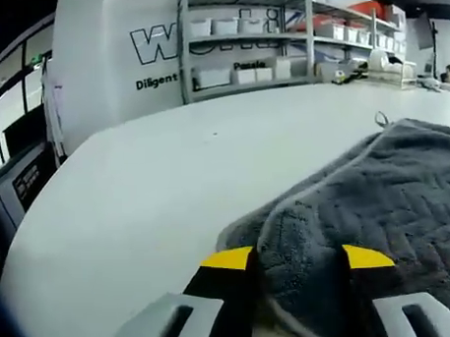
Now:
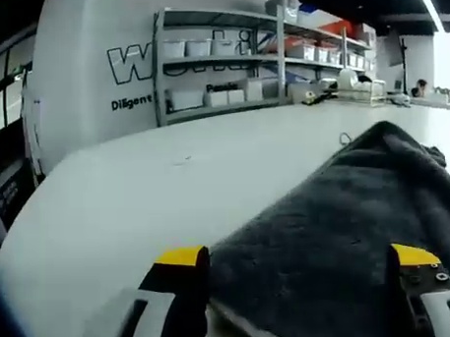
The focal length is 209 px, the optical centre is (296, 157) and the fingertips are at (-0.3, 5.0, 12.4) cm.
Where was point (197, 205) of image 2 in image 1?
[224, 181]
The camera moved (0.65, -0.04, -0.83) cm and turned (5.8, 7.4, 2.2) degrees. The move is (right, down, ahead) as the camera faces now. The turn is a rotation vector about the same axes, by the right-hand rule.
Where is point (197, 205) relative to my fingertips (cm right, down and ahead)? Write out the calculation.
In image 1: (224, 181)
Lens distortion: too large to triangulate
Depth by eye ≈ 23.5 cm
Right of the camera ≈ -12.3 cm
Down from the camera ≈ 6.0 cm
From the fingertips = (right, down, depth) − fingertips = (-12.3, 6.0, 23.5) − (-0.3, 5.0, 12.4) = (-12.0, 1.0, 11.1) cm
Between the fingers? no
